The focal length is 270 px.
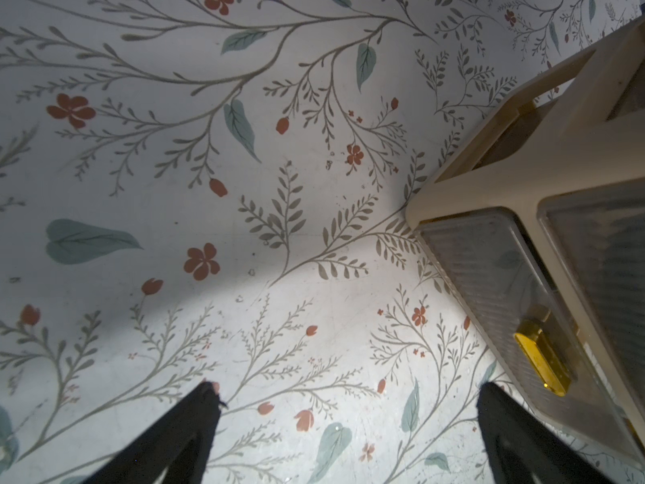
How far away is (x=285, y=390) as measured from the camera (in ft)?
0.506

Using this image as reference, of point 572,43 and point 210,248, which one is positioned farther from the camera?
point 572,43

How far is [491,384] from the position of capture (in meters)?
0.086

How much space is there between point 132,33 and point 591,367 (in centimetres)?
27.5

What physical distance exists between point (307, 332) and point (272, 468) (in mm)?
69

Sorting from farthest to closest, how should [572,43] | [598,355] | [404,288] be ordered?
[572,43] → [404,288] → [598,355]

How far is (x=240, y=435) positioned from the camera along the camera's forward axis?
145mm

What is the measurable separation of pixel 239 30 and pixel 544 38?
0.303 meters

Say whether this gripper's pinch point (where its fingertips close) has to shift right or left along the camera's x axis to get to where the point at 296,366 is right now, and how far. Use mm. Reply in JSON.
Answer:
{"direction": "left", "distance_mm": 23}

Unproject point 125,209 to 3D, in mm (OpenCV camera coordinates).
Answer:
(-89, -14, 134)

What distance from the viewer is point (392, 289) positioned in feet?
0.595

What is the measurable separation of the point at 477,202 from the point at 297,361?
0.125 m

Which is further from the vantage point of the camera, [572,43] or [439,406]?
[572,43]

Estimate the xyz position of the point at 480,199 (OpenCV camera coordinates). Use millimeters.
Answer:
(75, -19, 122)

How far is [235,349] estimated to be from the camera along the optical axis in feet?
0.480

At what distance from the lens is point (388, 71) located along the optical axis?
0.617 feet

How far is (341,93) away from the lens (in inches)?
6.88

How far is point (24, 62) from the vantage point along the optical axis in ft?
0.409

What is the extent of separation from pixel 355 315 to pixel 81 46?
0.602 feet

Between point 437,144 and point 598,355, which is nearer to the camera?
point 598,355

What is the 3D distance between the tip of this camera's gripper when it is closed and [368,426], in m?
0.098

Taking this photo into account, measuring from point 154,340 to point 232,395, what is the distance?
46mm

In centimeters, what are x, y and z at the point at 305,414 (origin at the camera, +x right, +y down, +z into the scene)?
(-0.9, 9.3, 15.7)

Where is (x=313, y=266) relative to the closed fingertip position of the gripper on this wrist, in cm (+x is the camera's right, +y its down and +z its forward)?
(-1.3, -3.7, 6.8)

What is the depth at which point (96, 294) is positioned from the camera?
0.423ft

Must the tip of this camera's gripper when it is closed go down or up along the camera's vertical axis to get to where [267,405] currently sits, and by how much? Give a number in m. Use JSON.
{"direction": "down", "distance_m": 0.032}

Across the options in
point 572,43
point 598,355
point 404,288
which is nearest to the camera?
point 598,355
